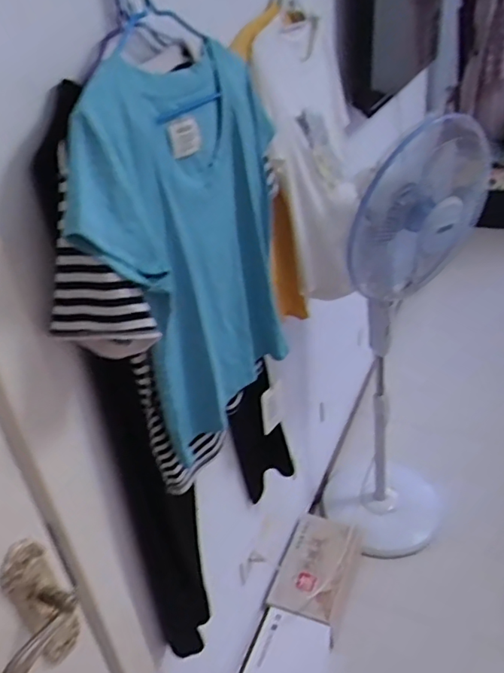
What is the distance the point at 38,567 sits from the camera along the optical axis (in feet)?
2.088

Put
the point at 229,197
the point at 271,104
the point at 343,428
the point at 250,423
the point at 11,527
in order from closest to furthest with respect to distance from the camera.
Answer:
the point at 11,527, the point at 229,197, the point at 271,104, the point at 250,423, the point at 343,428

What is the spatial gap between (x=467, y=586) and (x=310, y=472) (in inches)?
24.46

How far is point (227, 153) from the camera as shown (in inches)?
31.49

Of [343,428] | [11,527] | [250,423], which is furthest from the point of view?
[343,428]

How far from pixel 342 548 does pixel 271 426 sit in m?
0.785

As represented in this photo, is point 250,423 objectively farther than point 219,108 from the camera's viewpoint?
Yes

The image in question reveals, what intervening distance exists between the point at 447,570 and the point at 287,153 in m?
1.449

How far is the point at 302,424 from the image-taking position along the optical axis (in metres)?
1.807

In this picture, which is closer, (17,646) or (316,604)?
(17,646)

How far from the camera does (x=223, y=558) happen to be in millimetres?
1329

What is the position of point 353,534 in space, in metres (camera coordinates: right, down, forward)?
(0.326, 0.631, 1.724)

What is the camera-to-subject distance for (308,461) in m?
1.854

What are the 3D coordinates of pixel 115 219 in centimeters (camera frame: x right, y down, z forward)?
(-14.0, -12.0, 55.4)

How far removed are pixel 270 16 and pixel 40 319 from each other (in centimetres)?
85.6

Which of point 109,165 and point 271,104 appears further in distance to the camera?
point 271,104

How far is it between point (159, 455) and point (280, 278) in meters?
0.518

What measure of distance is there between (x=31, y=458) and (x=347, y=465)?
1.451 metres

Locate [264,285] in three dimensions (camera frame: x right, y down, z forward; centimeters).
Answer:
(2.2, -8.8, 93.7)

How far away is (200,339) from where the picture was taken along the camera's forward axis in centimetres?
79.5

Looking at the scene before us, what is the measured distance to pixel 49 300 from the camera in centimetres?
56.9

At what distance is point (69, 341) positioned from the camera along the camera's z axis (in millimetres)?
582

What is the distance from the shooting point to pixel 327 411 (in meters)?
1.794
